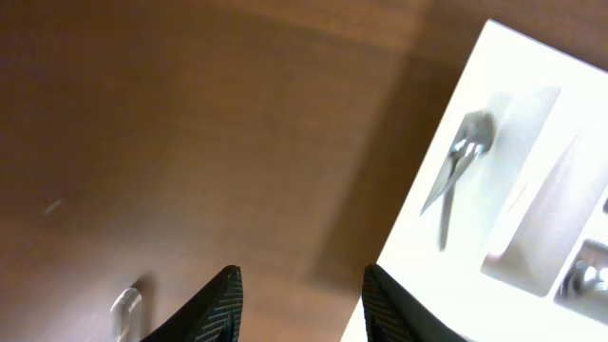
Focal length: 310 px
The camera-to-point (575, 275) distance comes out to 331 mm.
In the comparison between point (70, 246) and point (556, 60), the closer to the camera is point (556, 60).
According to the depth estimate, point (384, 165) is 331 mm from the camera.
